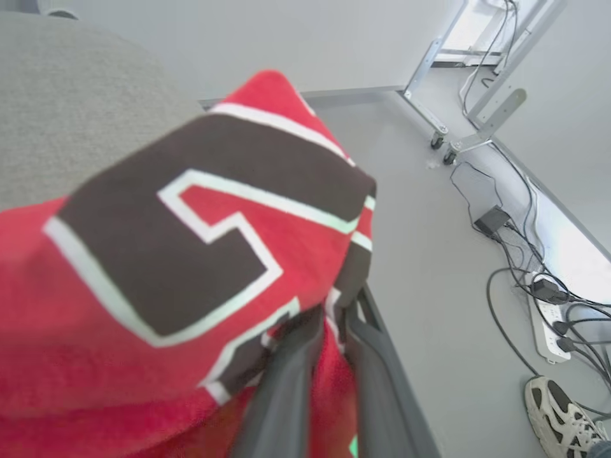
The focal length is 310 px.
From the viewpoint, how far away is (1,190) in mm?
178

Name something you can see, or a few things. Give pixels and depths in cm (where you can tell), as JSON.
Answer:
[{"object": "garment", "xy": [112, 286]}, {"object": "floor", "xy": [430, 254], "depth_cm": 69.8}]

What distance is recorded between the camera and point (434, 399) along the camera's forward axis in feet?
1.687

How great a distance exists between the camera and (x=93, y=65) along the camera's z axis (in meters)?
0.261

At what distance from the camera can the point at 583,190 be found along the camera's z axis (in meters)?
0.779

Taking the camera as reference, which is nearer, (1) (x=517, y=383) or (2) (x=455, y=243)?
(1) (x=517, y=383)

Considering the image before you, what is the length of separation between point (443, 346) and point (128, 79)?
612mm

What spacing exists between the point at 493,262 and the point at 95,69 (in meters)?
0.813

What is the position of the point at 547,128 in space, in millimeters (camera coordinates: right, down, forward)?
(651, -273, 804)

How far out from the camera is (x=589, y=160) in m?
0.751

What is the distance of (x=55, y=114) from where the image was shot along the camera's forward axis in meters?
0.222

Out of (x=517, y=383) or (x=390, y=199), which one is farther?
(x=390, y=199)

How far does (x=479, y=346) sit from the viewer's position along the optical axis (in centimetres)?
59.9

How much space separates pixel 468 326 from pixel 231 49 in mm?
712

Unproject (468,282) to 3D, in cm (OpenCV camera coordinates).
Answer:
(36.0, 11.8, 68.0)

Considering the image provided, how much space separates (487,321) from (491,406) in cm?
16.4

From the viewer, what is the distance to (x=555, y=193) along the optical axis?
2.734 feet
